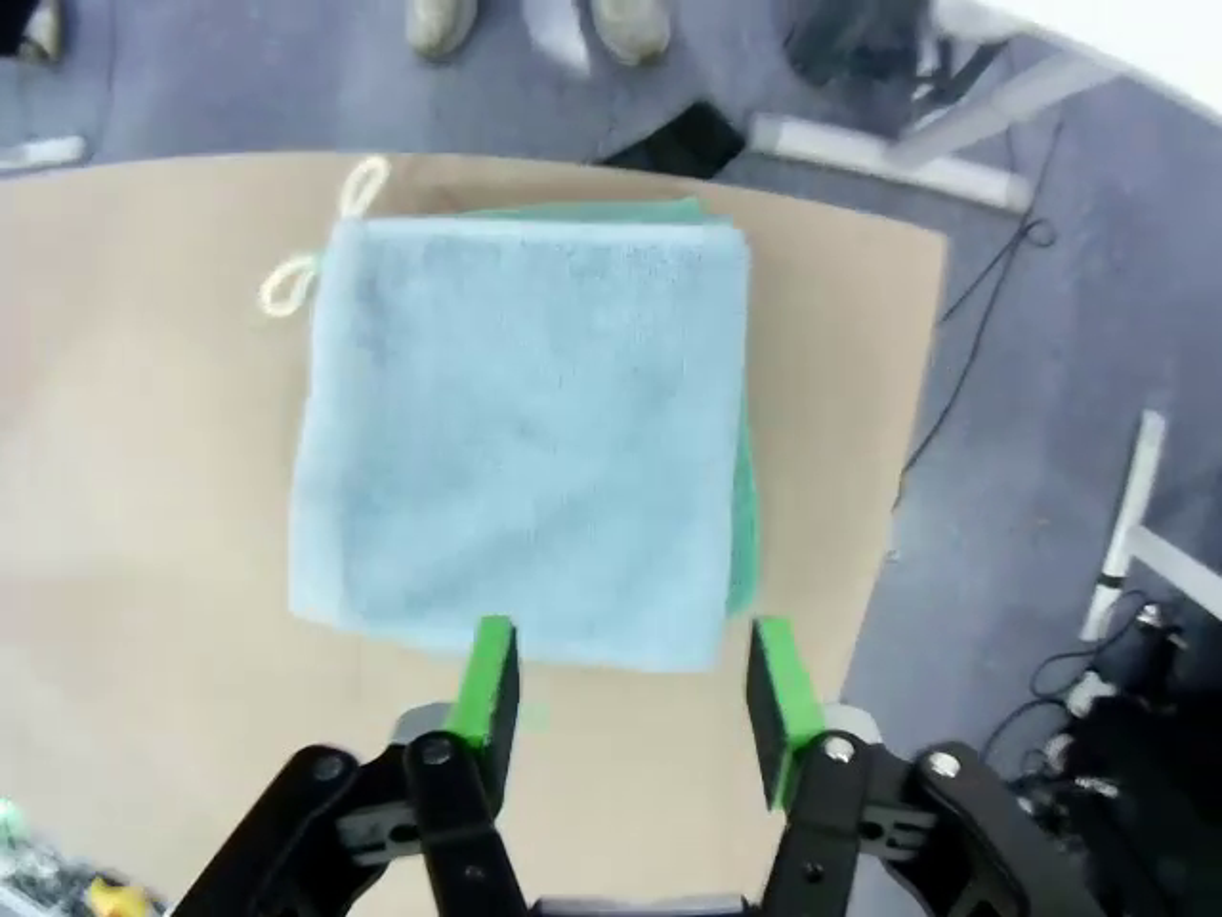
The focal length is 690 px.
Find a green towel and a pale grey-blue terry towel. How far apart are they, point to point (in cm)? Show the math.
Green towel: pixel (600, 211), depth: about 27.7 cm
Pale grey-blue terry towel: pixel (520, 428), depth: about 28.0 cm
Difference in the image plane: about 9.7 cm
Depth difference = 28.0 - 27.7 = 0.3 cm
Distance = sqrt(difference in the image plane^2 + depth difference^2) = sqrt(9.7^2 + 0.3^2) = 9.7 cm
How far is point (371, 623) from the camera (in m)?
0.287
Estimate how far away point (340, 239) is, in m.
0.270
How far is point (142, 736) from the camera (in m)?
0.397
